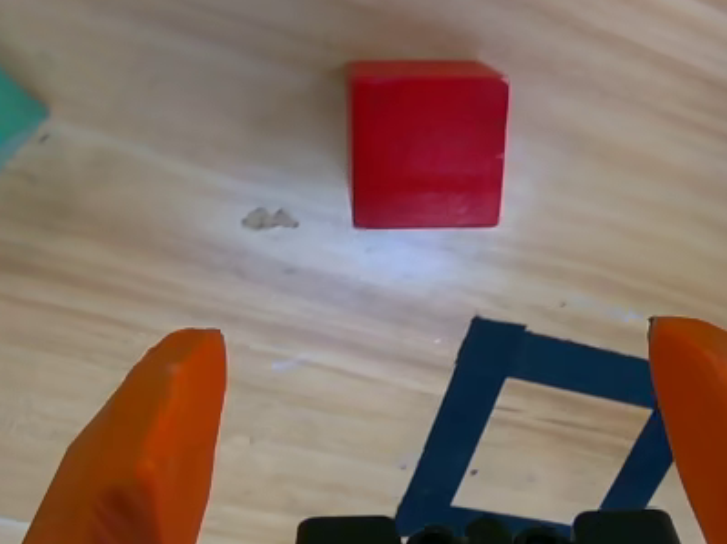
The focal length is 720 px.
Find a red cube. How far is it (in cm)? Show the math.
Pixel: (429, 120)
Edge pixels: (350, 145), (503, 142)
Span in the image = √((503 - 350)² + (145 - 142)²) = 153 px
Actual span ≈ 4.0 cm
Depth = focal length · actual span / span in the image = 720 · 4.0 / 153 = 18.8 cm
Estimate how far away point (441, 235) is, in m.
0.239
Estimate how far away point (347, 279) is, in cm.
24.3
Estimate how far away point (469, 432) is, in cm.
27.5
